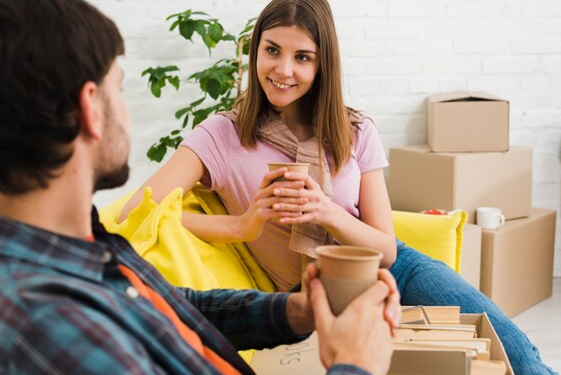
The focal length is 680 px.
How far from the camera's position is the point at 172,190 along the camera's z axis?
178 cm

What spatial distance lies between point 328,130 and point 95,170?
1.13m

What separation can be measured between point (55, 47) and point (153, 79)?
214 cm

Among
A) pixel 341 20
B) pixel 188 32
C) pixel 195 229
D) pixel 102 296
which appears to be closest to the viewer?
pixel 102 296

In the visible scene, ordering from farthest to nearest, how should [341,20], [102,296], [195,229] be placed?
[341,20], [195,229], [102,296]

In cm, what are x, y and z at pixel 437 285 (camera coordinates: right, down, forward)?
(44, 27, 191)

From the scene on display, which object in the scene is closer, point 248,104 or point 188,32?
point 248,104

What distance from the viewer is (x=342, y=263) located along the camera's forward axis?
1017mm

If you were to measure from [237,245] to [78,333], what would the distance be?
1264mm

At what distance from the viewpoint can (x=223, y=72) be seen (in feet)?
9.60

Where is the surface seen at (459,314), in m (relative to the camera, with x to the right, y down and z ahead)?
(0.38, 0.27, 1.44)

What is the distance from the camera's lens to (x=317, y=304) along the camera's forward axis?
1.01 m

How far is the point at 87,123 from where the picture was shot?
35.6 inches

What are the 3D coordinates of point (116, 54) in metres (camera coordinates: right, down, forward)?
(-0.23, -0.19, 0.95)

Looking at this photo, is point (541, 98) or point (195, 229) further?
point (541, 98)

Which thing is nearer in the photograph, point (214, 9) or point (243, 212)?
point (243, 212)

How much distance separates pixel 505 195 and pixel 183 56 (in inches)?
66.4

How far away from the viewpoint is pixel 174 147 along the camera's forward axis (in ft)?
9.72

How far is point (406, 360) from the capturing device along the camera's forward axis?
1.16m

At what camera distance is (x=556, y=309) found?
3.39 m

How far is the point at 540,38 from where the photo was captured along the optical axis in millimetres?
3654

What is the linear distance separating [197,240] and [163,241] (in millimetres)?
207

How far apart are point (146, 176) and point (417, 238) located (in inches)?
59.2
